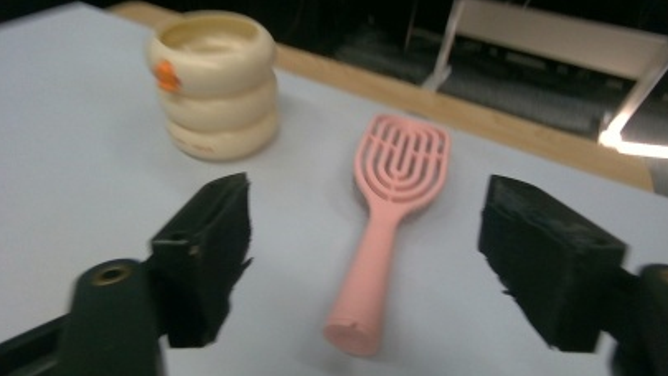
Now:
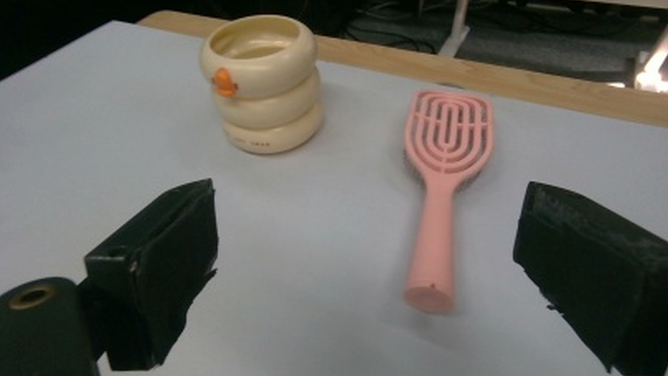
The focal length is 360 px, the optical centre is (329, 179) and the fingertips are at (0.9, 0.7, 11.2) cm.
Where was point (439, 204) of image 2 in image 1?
[381, 235]
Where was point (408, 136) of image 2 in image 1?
[358, 158]
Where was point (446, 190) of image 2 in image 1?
[390, 220]
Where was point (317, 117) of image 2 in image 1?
[270, 128]
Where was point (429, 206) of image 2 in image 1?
[369, 236]
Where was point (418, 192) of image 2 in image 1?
[362, 219]
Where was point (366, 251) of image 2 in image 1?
[296, 278]
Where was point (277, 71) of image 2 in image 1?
[228, 72]
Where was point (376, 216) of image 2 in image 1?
[314, 241]
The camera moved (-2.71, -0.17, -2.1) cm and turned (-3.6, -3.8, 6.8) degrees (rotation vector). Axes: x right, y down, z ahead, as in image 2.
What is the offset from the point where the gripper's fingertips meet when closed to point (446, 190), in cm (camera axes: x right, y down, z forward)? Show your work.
Match in image 1: (390, 220)
Lens distortion: small
Without the rotation = (390, 220) rotated by (3.6, 3.8, -6.8) degrees = (418, 189)
Shift in x = 418 - 446 = -28 px
Pixels from centre = 418 - 329 = 89 px
Depth = (focal length * move right - pixels from centre * move ahead) / shift = (360 * (-2.71) - 89 * (-2.1)) / (-28) = (-975.6 - (-186.9)) / (-28) = -788.7 / (-28) = 28.2 cm
Right of the camera = (x - centre x) * depth / focal length = (446 - 329) * 28.2 / 360 = 9.2 cm
Down from the camera = (y - centre y) * depth / focal length = (190 - 179) * 28.2 / 360 = 0.9 cm
From the fingertips = (right, down, depth) - fingertips = (9.2, 0.9, 28.2) - (0.9, 0.7, 11.2) = (8.3, 0.2, 17.0) cm
Would closing now pinch that exact spot? no
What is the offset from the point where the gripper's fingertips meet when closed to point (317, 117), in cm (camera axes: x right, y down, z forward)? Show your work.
Match in image 1: (270, 128)
Lens distortion: small
Without the rotation = (270, 128) rotated by (3.6, 3.8, -6.8) degrees = (287, 111)
Shift in x = 287 - 317 = -30 px
Pixels from centre = 287 - 329 = -42 px
Depth = (focal length * move right - pixels from centre * move ahead) / shift = (360 * (-2.71) - (-42) * (-2.1)) / (-30) = (-975.6 - 88.2) / (-30) = -1063.8 / (-30) = 35.5 cm
Right of the camera = (x - centre x) * depth / focal length = (317 - 329) * 35.5 / 360 = -1.2 cm
Down from the camera = (y - centre y) * depth / focal length = (117 - 179) * 35.5 / 360 = -6.1 cm
From the fingertips = (right, down, depth) - fingertips = (-1.2, -6.1, 35.5) - (0.9, 0.7, 11.2) = (-2.1, -6.8, 24.3) cm
Would closing now pinch that exact spot? no
